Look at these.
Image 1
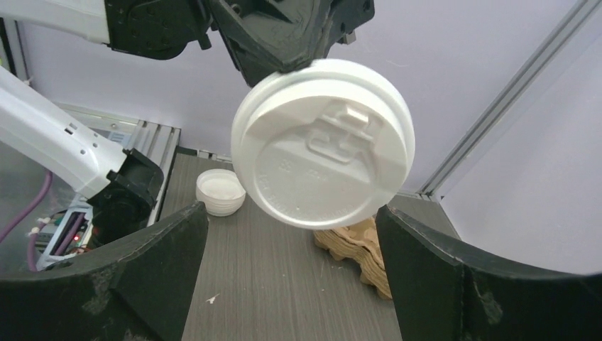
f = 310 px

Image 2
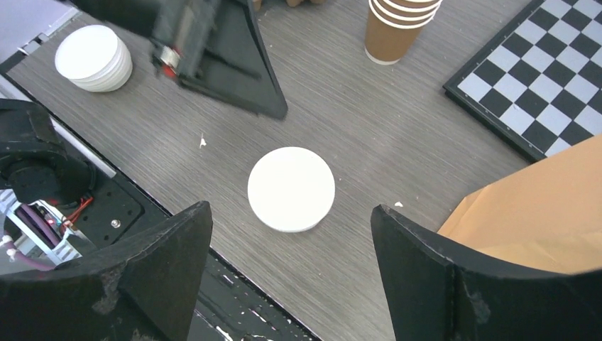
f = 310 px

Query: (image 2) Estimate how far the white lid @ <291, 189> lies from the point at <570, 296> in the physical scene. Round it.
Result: about 26 cm
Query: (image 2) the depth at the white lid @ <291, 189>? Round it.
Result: about 30 cm
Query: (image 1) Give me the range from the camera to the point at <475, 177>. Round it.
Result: about 81 cm
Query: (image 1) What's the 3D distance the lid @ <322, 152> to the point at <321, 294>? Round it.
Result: about 44 cm
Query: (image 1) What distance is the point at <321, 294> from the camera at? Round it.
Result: about 52 cm
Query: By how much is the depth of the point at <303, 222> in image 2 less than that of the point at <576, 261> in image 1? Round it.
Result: 26 cm
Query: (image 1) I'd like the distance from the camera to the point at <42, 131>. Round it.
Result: about 32 cm
